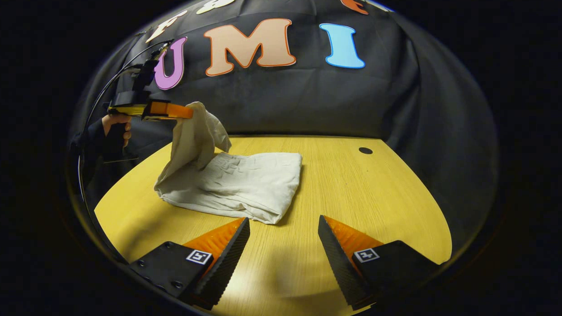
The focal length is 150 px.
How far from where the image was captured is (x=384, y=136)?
519 millimetres

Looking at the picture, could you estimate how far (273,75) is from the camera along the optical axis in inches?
18.31

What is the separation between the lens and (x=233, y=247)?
8.7 cm

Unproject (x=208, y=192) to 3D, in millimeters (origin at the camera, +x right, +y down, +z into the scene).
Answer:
(-169, 89, 297)

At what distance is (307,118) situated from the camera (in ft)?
1.811

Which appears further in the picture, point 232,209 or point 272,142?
point 272,142

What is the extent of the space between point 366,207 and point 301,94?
18.62 inches

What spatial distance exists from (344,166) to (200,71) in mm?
724

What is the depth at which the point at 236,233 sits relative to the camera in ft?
0.350

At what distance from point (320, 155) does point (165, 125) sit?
89.3 cm

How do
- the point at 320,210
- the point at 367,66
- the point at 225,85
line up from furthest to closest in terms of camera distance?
the point at 225,85, the point at 367,66, the point at 320,210

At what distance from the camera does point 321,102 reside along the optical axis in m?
0.495

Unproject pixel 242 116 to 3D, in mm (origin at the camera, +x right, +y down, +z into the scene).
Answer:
(-172, -209, 601)

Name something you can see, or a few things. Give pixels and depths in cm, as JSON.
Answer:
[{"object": "off-white trousers", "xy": [238, 183], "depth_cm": 31.4}, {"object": "yellow wooden table", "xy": [355, 192], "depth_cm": 28.5}, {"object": "black cloth wall", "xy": [310, 102], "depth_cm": 50.6}]

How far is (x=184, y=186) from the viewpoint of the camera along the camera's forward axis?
1.003 ft

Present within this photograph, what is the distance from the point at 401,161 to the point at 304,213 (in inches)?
15.69

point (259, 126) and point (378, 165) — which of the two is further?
point (259, 126)

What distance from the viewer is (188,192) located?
0.975 feet
